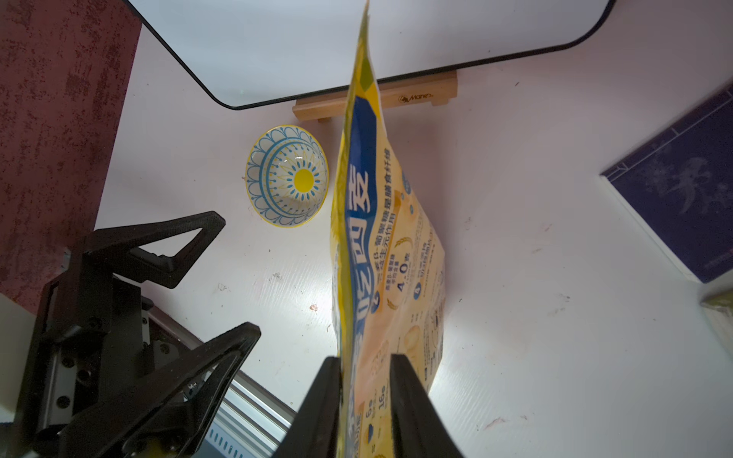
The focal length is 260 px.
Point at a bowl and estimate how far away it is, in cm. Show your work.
Pixel: (286, 164)
Endpoints: (246, 176), (328, 176)
Span in the image = 328 - 246 = 82 px
Real span ≈ 10.9 cm
Distance = focal length · real span / span in the image = 260 · 10.9 / 82 = 34.6 cm
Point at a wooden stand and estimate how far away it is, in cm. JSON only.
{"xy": [433, 88], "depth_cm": 27.1}
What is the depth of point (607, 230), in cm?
28.1
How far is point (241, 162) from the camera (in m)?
0.411
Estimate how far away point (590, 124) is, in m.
0.281
